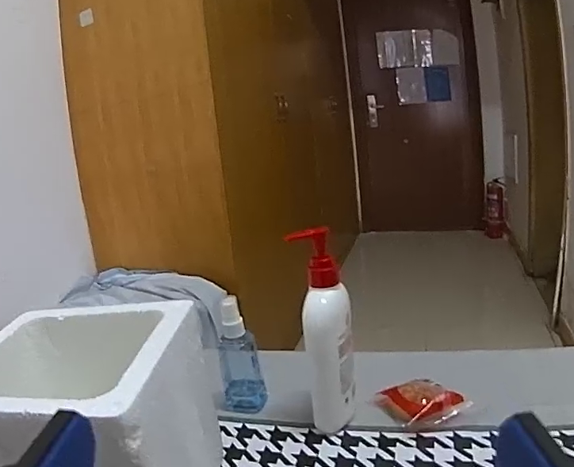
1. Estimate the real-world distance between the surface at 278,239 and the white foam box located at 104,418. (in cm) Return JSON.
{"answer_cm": 180.6}
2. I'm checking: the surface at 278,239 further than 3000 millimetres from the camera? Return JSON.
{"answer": false}
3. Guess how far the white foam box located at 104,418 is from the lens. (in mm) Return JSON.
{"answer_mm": 240}
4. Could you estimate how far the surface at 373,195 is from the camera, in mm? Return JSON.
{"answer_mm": 3965}
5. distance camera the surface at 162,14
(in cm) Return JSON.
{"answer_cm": 143.6}
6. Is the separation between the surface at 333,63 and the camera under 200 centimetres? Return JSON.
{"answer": false}
